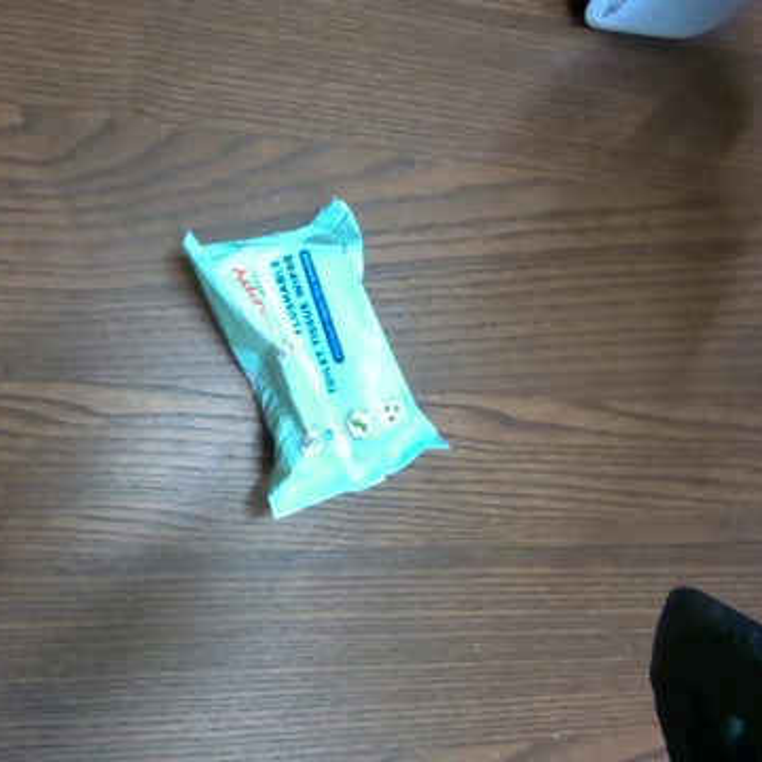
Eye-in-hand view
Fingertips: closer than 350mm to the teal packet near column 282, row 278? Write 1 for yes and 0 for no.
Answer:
1
